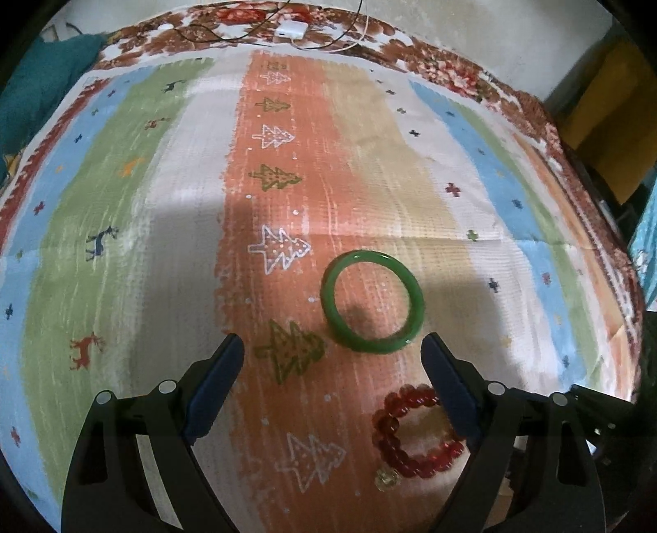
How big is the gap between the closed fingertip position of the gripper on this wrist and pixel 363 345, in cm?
3.4

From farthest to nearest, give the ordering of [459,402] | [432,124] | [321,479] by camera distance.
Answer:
[432,124] > [321,479] > [459,402]

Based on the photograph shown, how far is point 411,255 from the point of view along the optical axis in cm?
19.8

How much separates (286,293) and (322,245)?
0.045m

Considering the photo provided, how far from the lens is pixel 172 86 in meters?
0.228

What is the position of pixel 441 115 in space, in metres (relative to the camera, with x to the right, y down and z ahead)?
(0.197, -0.282, 0.364)

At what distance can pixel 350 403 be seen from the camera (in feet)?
0.450

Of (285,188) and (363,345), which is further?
(285,188)

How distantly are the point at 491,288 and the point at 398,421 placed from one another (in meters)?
0.154

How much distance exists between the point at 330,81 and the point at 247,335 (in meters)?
0.373

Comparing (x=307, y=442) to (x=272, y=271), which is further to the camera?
(x=272, y=271)

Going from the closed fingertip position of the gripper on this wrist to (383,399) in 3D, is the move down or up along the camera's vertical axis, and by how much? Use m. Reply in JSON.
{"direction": "down", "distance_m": 0.046}

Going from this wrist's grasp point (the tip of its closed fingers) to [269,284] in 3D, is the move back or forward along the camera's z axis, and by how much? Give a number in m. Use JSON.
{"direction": "forward", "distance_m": 0.026}

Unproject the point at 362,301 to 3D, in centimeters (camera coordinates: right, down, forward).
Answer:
(2.0, 2.1, 16.9)

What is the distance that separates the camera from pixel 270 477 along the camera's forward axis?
0.103 meters

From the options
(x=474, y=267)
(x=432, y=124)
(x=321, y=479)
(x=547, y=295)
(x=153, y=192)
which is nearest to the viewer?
(x=321, y=479)

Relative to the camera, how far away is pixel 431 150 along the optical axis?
0.942 feet

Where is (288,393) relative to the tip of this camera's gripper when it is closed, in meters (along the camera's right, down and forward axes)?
(-0.025, 0.035, 0.001)

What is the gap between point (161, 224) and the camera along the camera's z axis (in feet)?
0.493

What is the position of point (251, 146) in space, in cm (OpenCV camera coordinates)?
(-7.6, -11.6, 20.7)

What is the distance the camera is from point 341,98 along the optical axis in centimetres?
29.0

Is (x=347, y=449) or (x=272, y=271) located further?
(x=272, y=271)

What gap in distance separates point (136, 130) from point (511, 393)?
36.1 cm

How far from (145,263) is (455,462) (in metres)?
0.261

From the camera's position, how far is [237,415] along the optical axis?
0.117 m

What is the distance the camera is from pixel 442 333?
0.571 ft

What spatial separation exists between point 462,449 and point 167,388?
19.2 cm
